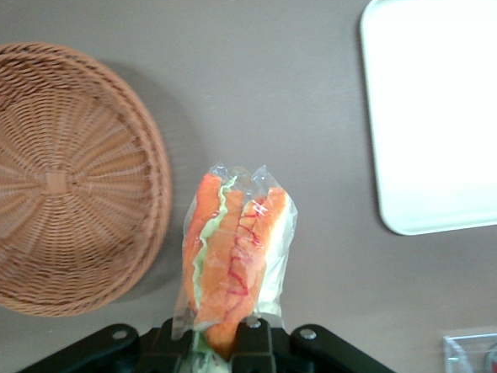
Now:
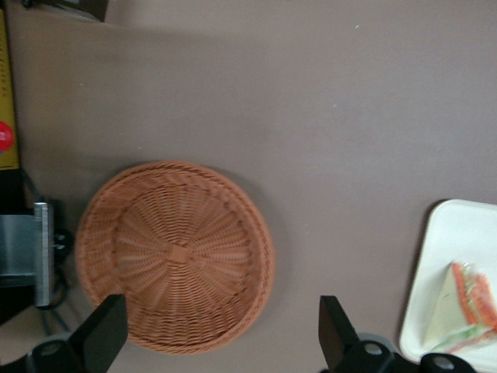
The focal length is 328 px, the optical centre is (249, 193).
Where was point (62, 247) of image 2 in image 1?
out of view
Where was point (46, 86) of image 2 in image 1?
out of view
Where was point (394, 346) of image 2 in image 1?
[379, 229]
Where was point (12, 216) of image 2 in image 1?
out of view
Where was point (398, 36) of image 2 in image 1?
out of view
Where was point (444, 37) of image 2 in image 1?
out of view
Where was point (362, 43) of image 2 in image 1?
out of view
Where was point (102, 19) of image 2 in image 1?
out of view
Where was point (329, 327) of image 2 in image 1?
on the gripper
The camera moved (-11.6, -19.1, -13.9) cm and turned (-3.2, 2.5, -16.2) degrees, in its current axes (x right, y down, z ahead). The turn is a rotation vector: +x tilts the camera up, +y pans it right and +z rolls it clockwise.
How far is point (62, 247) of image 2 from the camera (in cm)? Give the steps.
In image 1: out of view, so can't triangulate
Depth by eye ≈ 50.8 cm
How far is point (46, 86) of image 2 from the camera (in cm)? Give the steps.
In image 1: out of view, so can't triangulate
Depth by eye ≈ 49.7 cm
